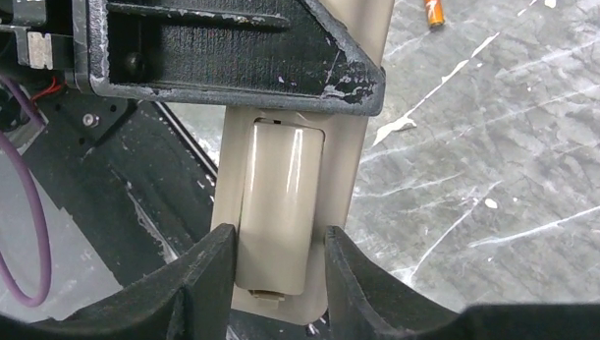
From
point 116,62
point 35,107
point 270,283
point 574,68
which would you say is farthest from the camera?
point 35,107

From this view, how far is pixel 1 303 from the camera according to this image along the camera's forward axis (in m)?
0.375

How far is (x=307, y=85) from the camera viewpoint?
0.126m

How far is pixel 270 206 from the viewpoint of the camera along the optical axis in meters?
0.141

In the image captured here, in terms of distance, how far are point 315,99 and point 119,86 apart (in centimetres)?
5.5

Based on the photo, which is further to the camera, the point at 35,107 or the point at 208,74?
the point at 35,107

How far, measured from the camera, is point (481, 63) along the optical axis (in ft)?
0.984

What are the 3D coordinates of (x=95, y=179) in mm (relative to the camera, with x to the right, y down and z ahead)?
(-174, 8, 359)

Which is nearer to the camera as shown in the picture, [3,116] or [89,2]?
[89,2]

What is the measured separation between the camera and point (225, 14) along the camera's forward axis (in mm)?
119

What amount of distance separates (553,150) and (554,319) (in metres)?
0.295

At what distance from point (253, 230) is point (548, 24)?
0.869ft

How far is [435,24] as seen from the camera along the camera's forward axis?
30.4 cm

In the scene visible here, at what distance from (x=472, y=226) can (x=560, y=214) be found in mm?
55

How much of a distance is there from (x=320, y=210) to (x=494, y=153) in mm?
194

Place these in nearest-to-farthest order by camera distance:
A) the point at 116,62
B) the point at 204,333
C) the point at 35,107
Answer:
1. the point at 204,333
2. the point at 116,62
3. the point at 35,107

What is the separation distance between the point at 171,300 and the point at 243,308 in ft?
0.279

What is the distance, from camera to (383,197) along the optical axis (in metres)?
0.309

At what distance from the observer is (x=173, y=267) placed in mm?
100

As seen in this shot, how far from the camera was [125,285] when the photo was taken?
13.61 inches

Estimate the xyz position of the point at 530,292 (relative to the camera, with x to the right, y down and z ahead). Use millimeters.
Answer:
(154, 82, 283)

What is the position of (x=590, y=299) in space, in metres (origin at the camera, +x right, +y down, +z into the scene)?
(0.188, 0.084, 0.274)

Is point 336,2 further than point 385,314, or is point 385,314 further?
point 336,2
